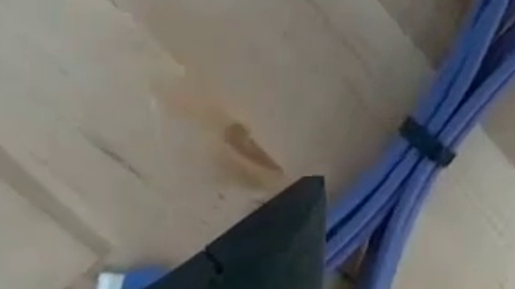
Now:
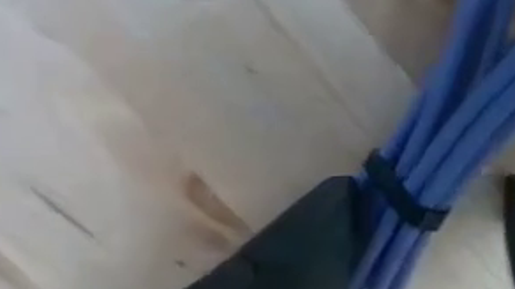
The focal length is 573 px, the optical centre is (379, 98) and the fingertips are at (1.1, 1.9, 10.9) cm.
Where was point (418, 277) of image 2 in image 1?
[428, 204]
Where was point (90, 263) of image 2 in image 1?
[138, 202]
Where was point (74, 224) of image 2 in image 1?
[126, 167]
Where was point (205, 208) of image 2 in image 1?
[245, 153]
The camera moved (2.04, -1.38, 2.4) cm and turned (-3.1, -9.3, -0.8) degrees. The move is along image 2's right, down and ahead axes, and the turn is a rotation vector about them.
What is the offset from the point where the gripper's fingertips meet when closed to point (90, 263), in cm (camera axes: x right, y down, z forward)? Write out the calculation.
Match in image 1: (138, 202)
Lens distortion: small
Without the rotation = (138, 202) rotated by (3.1, 9.3, 0.8) degrees = (242, 163)
Shift in x = 242 - 90 = 152 px
Pixels from centre = 242 - 379 = -137 px
Depth = (focal length × move right - pixels from centre × move ahead) / shift = (573 × 2.04 - (-137) × 2.4) / 152 = (1168.92 - (-328.8)) / 152 = 1497.72 / 152 = 9.9 cm
Right of the camera = (x - centre x) × depth / focal length = (90 - 379) × 9.9 / 573 = -5.0 cm
Down from the camera = (y - centre y) × depth / focal length = (263 - 98) × 9.9 / 573 = 2.9 cm
From the fingertips = (right, down, depth) - fingertips = (-5.0, 2.9, 9.9) - (1.1, 1.9, 10.9) = (-6.1, 1.0, -1.0) cm
Is that point where the fingertips would close? no
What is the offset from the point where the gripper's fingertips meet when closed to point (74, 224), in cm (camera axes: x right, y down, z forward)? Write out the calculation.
Match in image 1: (126, 167)
Lens distortion: small
Without the rotation = (126, 167) rotated by (3.1, 9.3, 0.8) degrees = (231, 130)
Shift in x = 231 - 74 = 157 px
Pixels from centre = 231 - 379 = -148 px
Depth = (focal length × move right - pixels from centre × move ahead) / shift = (573 × 2.04 - (-148) × 2.4) / 157 = (1168.92 - (-355.2)) / 157 = 1524.12 / 157 = 9.7 cm
Right of the camera = (x - centre x) × depth / focal length = (74 - 379) × 9.7 / 573 = -5.2 cm
Down from the camera = (y - centre y) × depth / focal length = (224 - 98) × 9.7 / 573 = 2.1 cm
From the fingertips = (right, down, depth) - fingertips = (-5.2, 2.1, 9.7) - (1.1, 1.9, 10.9) = (-6.3, 0.2, -1.2) cm
Is that point where the fingertips would close? no
